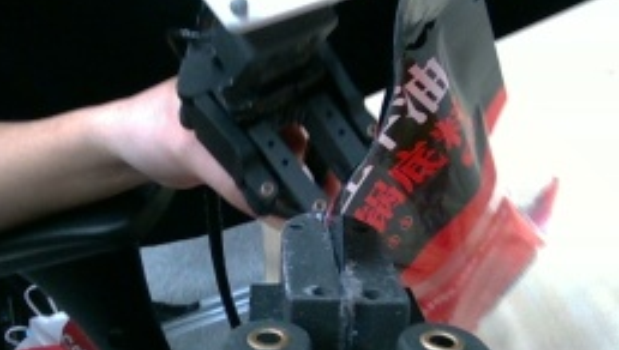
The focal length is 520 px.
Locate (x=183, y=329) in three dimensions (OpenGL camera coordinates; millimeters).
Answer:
(-349, -429, -1393)

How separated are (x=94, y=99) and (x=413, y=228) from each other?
109.6 cm

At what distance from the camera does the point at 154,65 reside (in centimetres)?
107.3

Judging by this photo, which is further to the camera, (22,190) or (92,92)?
(92,92)

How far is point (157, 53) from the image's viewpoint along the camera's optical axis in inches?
41.63

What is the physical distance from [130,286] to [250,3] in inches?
11.76

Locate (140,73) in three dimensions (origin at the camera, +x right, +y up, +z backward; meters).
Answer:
(-0.352, 0.211, -1.079)

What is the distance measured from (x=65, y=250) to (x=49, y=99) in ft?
2.910

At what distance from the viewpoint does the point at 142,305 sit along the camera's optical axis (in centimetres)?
42.3

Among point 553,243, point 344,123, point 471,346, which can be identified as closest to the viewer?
point 471,346

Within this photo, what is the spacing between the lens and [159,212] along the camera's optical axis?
373 mm

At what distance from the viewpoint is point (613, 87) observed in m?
0.358

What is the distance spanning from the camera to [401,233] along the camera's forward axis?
0.145 m

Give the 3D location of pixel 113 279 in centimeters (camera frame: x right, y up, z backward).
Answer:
(-15.4, -8.2, -39.5)

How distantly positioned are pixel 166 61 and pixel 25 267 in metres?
0.749

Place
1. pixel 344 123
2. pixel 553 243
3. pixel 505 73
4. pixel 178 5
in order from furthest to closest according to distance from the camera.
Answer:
pixel 178 5
pixel 505 73
pixel 553 243
pixel 344 123

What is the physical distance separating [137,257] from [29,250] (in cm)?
8.2

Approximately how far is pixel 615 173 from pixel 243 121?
0.206m

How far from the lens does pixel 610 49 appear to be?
1.297 ft

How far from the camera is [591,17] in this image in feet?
1.451

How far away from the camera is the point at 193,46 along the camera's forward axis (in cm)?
22.0

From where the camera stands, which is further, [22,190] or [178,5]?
[178,5]

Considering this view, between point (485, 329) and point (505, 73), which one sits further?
point (505, 73)
